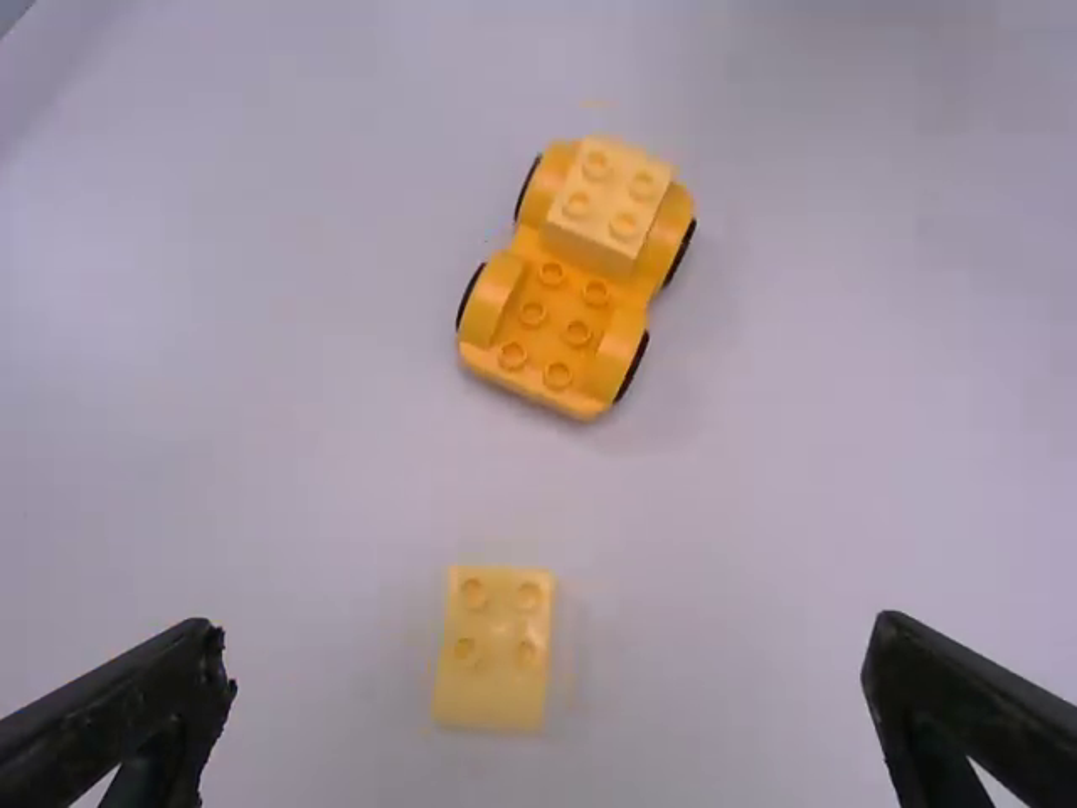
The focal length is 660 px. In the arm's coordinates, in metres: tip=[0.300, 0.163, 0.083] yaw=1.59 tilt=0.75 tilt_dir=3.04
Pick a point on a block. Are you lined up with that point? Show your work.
Block: pixel (498, 606)
Spot straight below the gripper: (510, 632)
Gap right in the picture ≈ -0.004 m
Gap up in the picture ≈ 0.007 m
Picture right, in the arm's axes = (cos(yaw), sin(yaw)) = (cos(1.59), sin(1.59)) = (-0.019, 1.000)
Picture up, in the arm's axes = (-sin(yaw), cos(yaw)) = (-1.000, -0.019)
Move = gap right * picture right + gap up * picture up = -0.004 * (-0.019, 1.000) + 0.007 * (-1.000, -0.019) = (-0.007, -0.004) m
New position = tip + move = (0.300, 0.163) + (-0.007, -0.004) = (0.293, 0.159) m
Distance to move = sqrt((-0.007)^2 + (-0.004)^2) = 0.008 m
Lined up (within 0.02 m)? 0.008 < 0.02, so yes
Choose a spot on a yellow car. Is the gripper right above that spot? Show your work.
Yellow car: pixel (551, 318)
Spot straight below the gripper: (510, 632)
Gap right in the picture ≈ 0.013 m
Gap up in the picture ≈ 0.098 m
Picture right, in the arm's axes = (cos(yaw), sin(yaw)) = (cos(1.59), sin(1.59)) = (-0.019, 1.000)
Picture up, in the arm's axes = (-sin(yaw), cos(yaw)) = (-1.000, -0.019)
Move = gap right * picture right + gap up * picture up = 0.013 * (-0.019, 1.000) + 0.098 * (-1.000, -0.019) = (-0.098, 0.011) m
New position = tip + move = (0.300, 0.163) + (-0.098, 0.011) = (0.202, 0.174) m
Distance to move = sqrt((-0.098)^2 + 0.011^2) = 0.099 m
Lined up (within 0.02 m)? 0.099 >= 0.02, so no
